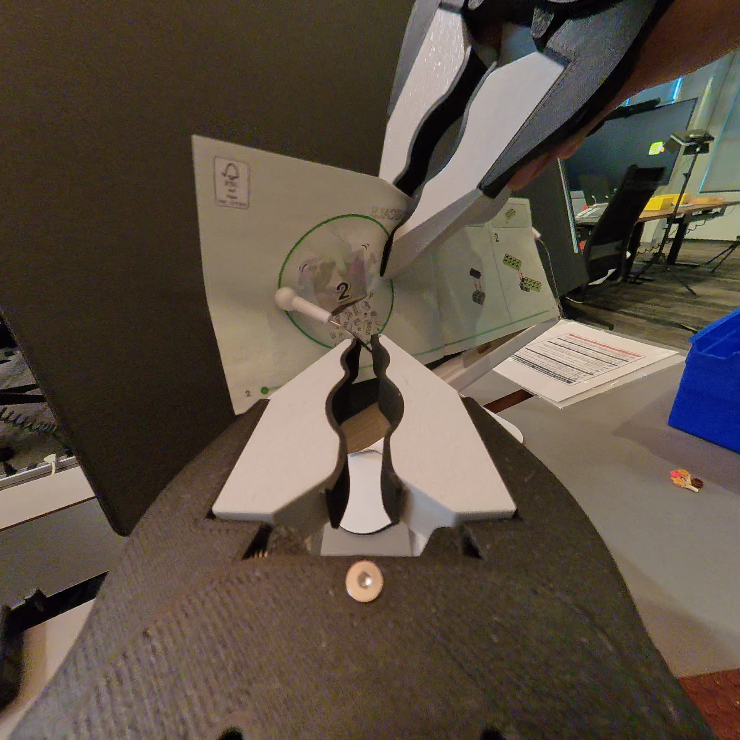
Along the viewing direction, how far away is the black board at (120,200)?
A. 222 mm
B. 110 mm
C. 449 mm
B

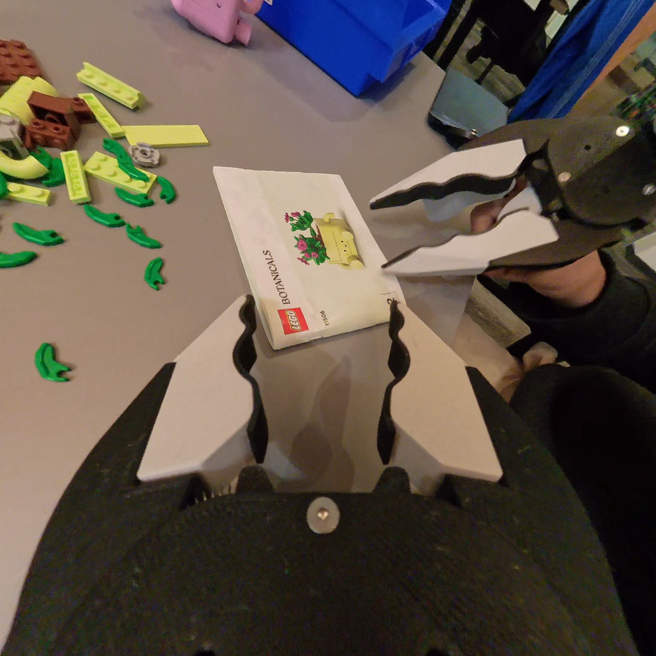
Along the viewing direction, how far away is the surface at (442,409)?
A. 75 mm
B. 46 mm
A

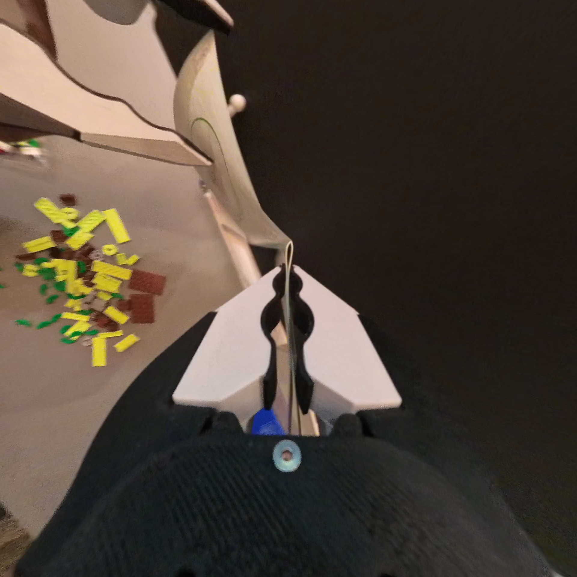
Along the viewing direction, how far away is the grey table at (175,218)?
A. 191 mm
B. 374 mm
B

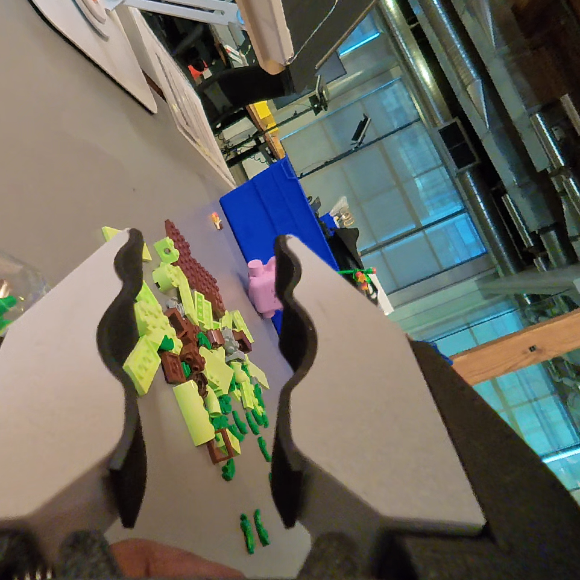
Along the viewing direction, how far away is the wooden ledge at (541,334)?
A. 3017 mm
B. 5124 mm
A

